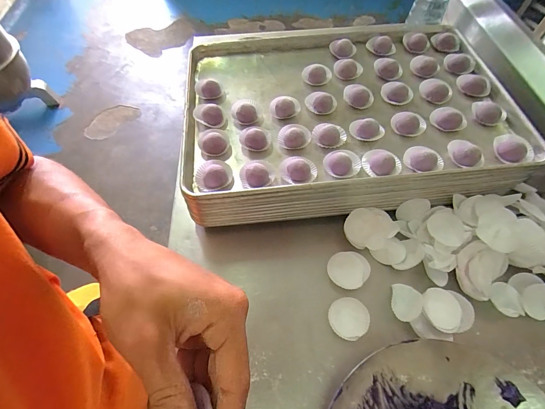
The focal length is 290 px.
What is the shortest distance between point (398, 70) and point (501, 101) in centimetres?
20.3

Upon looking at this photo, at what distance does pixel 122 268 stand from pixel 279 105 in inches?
18.04

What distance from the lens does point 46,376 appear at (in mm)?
228

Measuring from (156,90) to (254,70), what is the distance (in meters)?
1.634

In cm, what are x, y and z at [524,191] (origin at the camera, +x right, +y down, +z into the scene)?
(48.2, -2.6, 55.3)

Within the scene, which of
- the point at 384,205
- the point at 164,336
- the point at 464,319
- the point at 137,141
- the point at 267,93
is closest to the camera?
the point at 164,336

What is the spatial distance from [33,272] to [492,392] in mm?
528

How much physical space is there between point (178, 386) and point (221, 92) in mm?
539

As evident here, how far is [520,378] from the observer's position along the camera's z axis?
362 mm

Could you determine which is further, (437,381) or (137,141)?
(137,141)

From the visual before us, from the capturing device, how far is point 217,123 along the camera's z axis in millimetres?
534

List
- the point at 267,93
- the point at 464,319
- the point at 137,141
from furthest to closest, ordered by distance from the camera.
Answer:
1. the point at 137,141
2. the point at 267,93
3. the point at 464,319

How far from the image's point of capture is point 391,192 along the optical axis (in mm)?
486

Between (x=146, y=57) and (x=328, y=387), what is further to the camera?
(x=146, y=57)

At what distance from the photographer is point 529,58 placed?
2.599 ft

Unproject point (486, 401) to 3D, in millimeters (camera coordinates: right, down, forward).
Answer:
(277, 256, 374)

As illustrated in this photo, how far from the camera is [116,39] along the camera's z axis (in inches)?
84.89

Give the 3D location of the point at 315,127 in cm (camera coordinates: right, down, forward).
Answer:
(7.9, -14.1, 52.8)

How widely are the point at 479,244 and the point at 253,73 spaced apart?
0.531 meters

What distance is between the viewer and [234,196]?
444mm

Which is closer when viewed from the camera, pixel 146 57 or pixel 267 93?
pixel 267 93

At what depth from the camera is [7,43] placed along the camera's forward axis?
1.370 metres

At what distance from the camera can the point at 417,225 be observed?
520 millimetres
